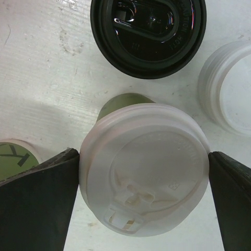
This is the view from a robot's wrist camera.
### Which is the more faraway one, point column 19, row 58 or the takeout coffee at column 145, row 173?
Point column 19, row 58

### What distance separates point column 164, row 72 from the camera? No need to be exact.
About 18 cm

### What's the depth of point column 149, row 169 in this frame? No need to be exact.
About 13 cm

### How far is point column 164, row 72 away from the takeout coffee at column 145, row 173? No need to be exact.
About 9 cm

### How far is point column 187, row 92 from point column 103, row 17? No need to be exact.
About 12 cm

